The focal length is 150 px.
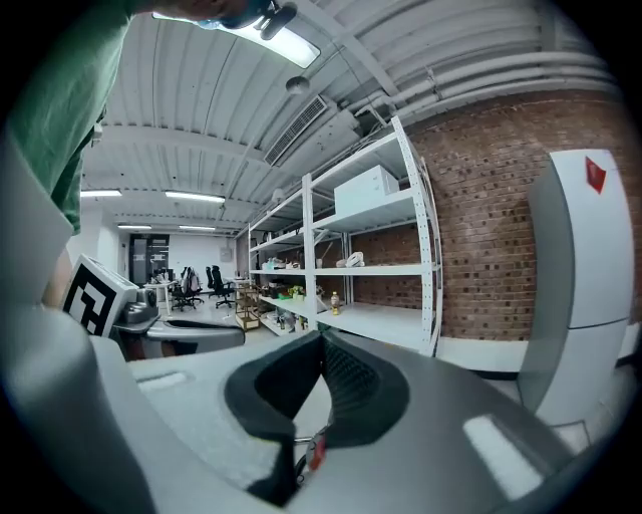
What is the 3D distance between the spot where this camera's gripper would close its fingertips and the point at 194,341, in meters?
0.119

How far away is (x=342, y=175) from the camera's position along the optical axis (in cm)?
120.6

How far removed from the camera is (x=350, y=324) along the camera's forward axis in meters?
1.036

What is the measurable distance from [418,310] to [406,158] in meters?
1.170

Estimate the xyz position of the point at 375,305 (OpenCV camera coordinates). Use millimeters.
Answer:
(548, 504, 1486)

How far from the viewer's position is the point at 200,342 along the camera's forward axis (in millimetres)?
111

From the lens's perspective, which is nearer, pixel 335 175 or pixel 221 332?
pixel 221 332

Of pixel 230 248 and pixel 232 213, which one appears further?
pixel 230 248

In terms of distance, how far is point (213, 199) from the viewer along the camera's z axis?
8.348 feet

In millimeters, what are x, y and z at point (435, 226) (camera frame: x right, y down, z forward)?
(910, -249, 1041)

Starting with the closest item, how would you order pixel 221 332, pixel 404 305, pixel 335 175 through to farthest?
pixel 221 332, pixel 335 175, pixel 404 305

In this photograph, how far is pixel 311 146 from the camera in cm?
162.4

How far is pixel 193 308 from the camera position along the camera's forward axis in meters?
3.239

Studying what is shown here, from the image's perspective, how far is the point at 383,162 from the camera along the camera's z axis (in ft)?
3.342

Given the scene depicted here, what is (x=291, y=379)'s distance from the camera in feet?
0.240

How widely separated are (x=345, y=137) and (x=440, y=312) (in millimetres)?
2021

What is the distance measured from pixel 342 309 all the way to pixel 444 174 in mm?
1593

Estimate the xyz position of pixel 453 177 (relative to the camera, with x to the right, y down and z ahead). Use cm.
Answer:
(113.3, -69.4, 97.2)

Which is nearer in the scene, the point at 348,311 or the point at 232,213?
the point at 348,311

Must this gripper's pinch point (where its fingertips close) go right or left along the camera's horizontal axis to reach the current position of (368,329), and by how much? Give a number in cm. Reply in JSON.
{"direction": "right", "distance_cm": 31.1}

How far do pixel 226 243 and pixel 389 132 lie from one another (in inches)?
269.41

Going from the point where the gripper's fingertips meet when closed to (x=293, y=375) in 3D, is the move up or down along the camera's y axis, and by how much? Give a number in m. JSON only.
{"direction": "down", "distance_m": 0.017}

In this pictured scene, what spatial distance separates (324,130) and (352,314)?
1.927 metres

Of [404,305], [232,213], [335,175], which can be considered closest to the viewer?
[335,175]

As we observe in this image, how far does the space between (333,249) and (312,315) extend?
38.45 inches

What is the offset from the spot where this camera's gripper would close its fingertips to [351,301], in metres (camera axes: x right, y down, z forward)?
(0.341, 0.466, 1.604)

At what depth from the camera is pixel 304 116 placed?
1.253 meters
